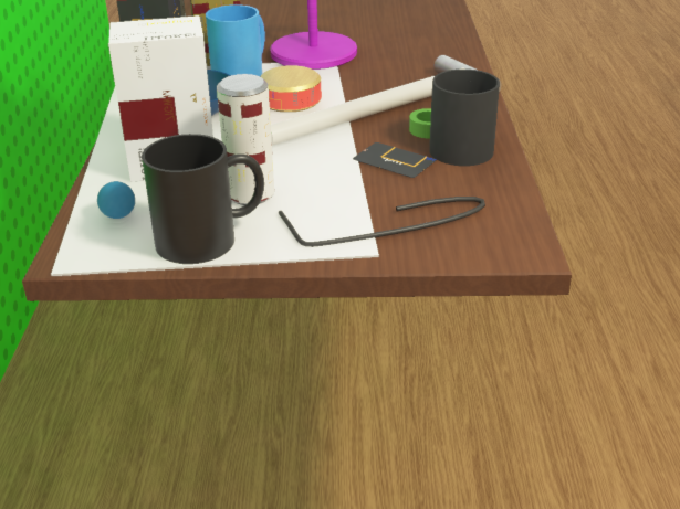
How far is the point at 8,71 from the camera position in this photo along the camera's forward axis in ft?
5.647

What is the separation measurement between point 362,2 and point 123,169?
690mm

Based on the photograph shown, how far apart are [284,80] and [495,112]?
30.0 cm

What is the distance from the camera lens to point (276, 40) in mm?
1353

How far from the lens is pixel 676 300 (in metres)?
1.861

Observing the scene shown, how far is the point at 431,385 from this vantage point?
1653 millimetres

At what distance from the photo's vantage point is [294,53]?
130.4 cm

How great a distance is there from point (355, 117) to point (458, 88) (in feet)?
0.465

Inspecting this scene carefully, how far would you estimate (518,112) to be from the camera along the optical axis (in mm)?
2663

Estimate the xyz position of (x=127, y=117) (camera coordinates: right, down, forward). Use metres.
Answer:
(-0.233, -0.151, 0.965)

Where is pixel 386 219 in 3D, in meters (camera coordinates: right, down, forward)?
(0.049, -0.038, 0.937)

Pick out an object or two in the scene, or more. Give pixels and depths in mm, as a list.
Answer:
- can (247, 133): 908 mm
- card (394, 159): 1044 mm

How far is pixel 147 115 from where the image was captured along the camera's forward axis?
3.175 ft

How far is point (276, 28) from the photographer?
1.449 m

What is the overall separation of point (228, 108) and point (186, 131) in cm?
10.9
